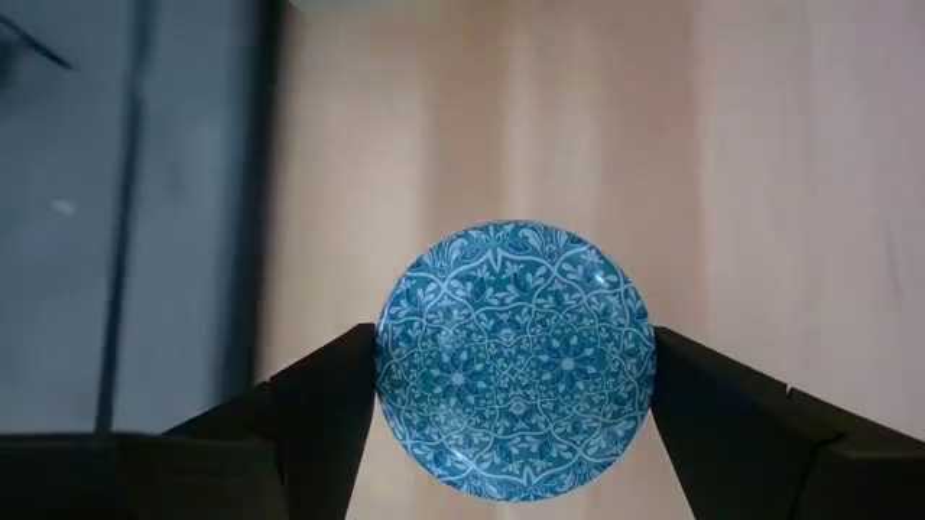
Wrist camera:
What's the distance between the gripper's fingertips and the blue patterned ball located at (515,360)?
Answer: 1.4 centimeters.
